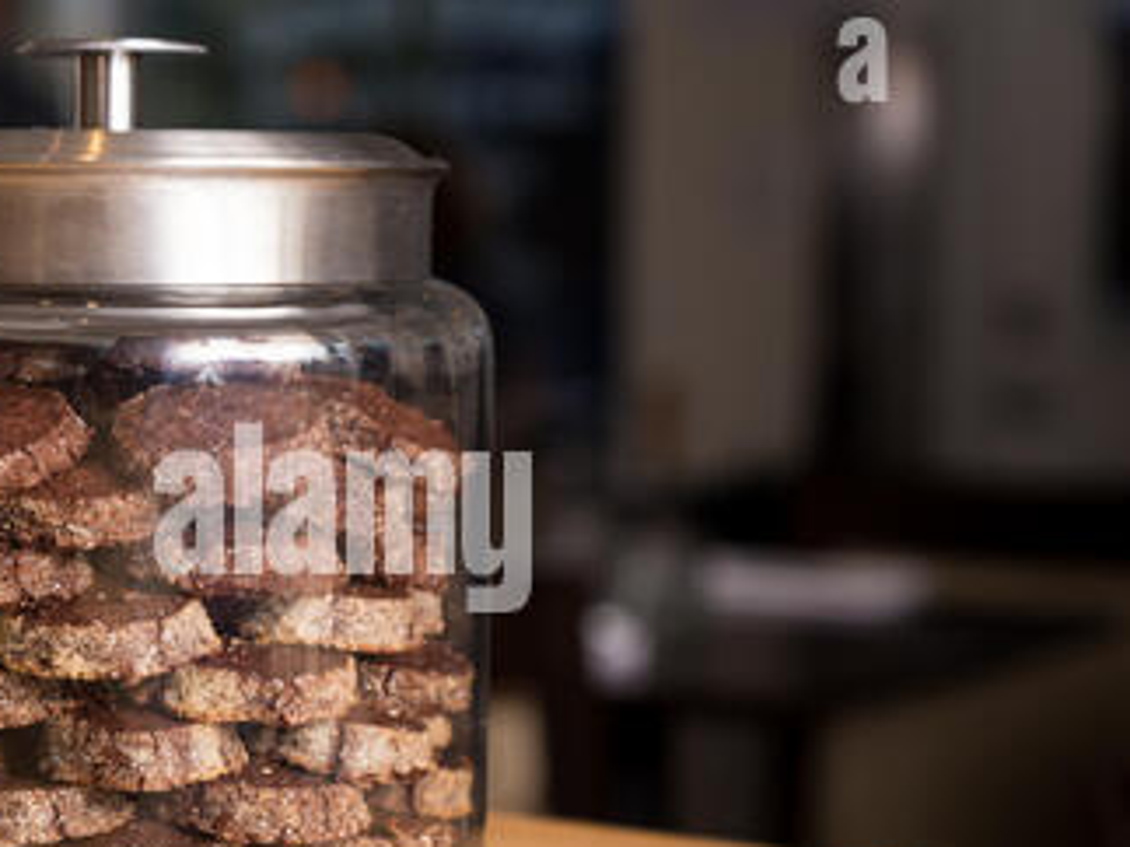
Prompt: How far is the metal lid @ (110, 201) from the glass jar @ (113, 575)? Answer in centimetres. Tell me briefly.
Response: Around 10.5 centimeters.

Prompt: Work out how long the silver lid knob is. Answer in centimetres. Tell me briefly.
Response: Around 5.2 centimeters long.

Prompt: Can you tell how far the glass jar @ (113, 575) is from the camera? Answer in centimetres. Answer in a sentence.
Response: It's 99.2 centimeters away.

